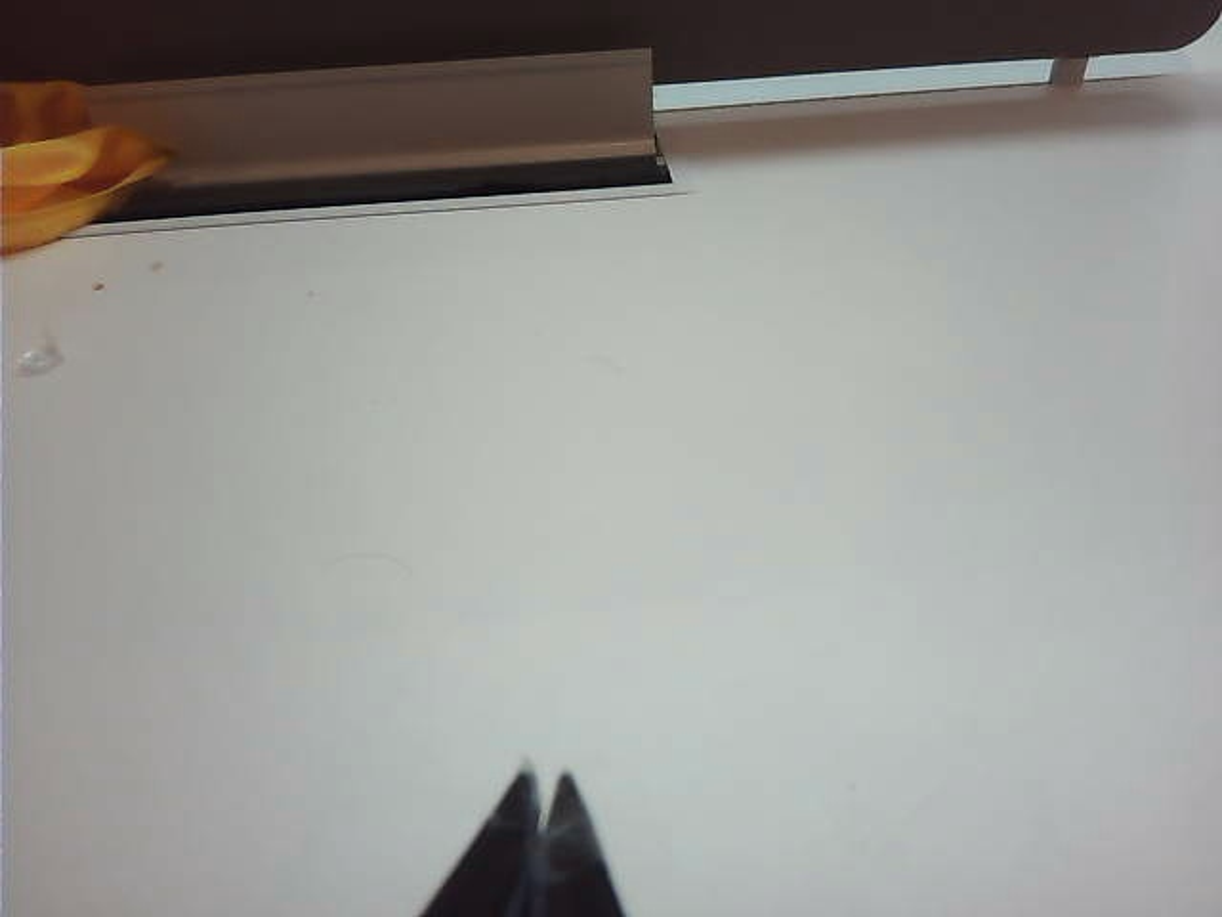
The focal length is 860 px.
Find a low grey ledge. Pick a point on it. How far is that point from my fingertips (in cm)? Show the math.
Where the fingertips would meet: at (542, 808), depth ≈ 9.5 cm
Low grey ledge: at (384, 115), depth ≈ 57.3 cm
Forward = object depth - fingertip depth = 57.3 - 9.5 = 47.8 cm
Right of the fingertips ≈ -15.0 cm
Down from the fingertips ≈ -26.5 cm
Straight-line distance = √(forward² + right² + down²) = √(47.8² + (-15.0)² + (-26.5)²) = 56.7 cm
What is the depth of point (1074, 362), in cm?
36.0
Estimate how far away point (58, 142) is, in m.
0.514
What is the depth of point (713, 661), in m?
0.248
